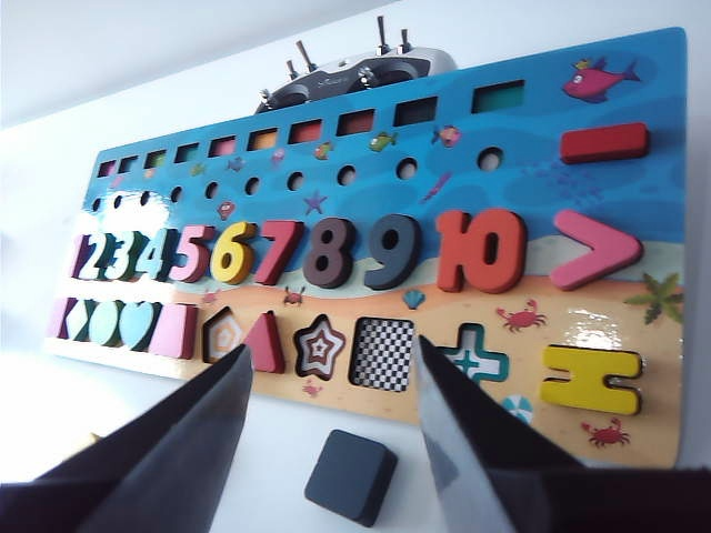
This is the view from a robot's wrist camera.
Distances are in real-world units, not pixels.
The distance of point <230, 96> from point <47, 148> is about 361 mm.
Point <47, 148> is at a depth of 740 mm.
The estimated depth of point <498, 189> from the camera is 234 mm.
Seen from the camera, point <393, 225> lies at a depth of 250 mm.
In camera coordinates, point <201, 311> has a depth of 321 mm.
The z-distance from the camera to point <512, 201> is 228 mm.
